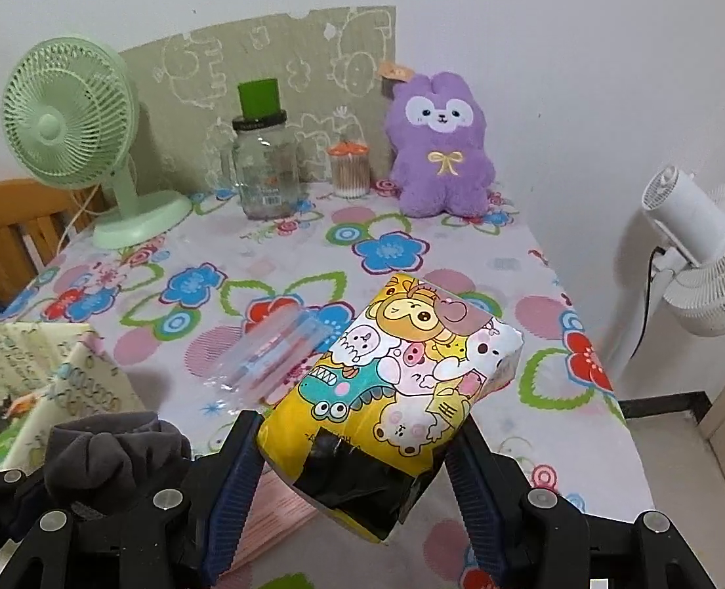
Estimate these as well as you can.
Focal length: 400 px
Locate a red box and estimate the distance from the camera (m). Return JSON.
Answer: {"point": null, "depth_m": null}
Tell me the distance from the viewpoint to the surface at (552, 264). Answer in m. Return JSON.
Answer: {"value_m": 0.715}
what is distance of the surface at (52, 310) to the camera
Answer in m. Return JSON.
Answer: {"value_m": 0.395}
